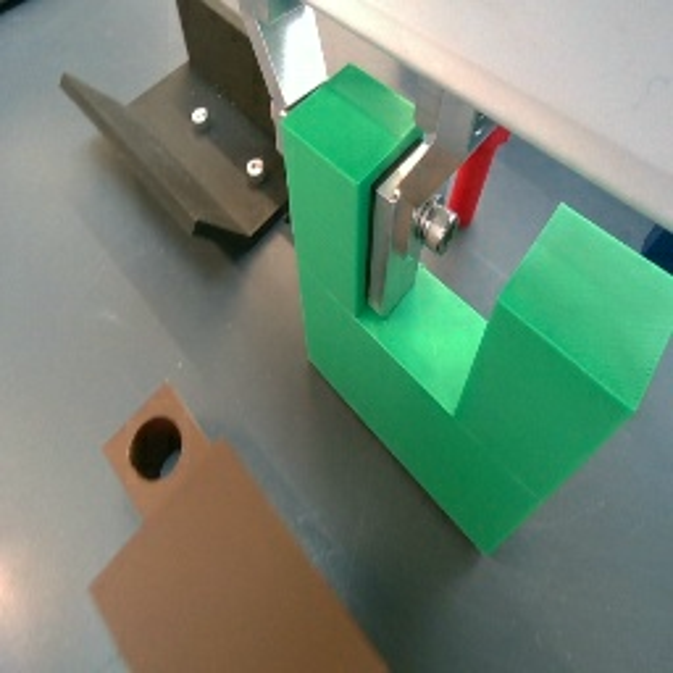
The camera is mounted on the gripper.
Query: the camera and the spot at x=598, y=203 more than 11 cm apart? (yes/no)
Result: yes
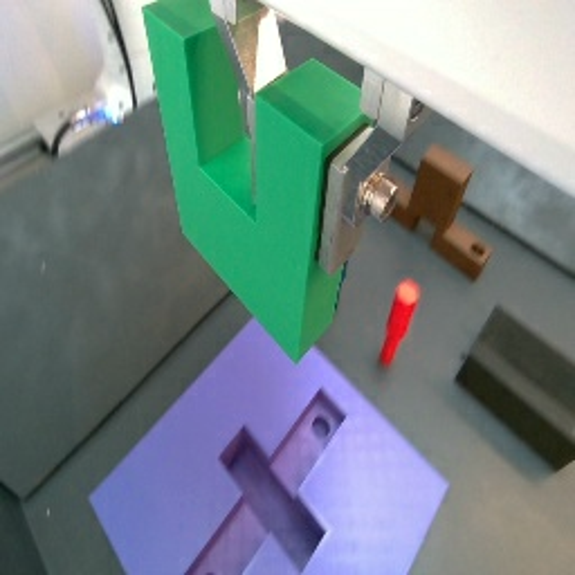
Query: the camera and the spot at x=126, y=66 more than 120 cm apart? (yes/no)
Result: no
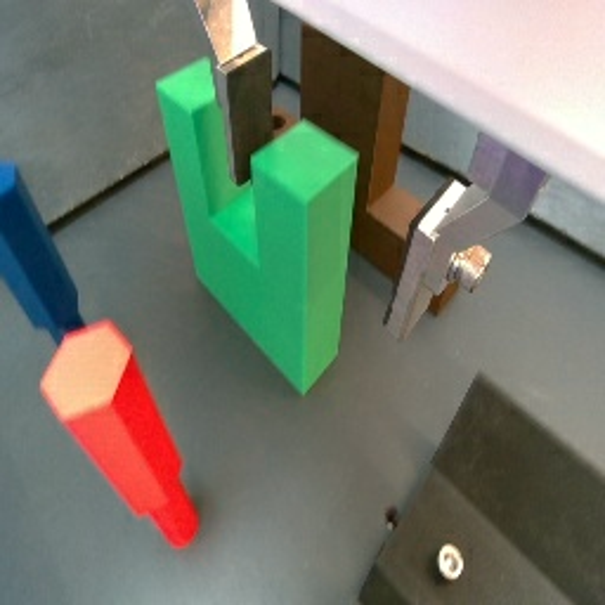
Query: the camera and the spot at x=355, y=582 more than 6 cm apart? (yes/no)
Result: yes
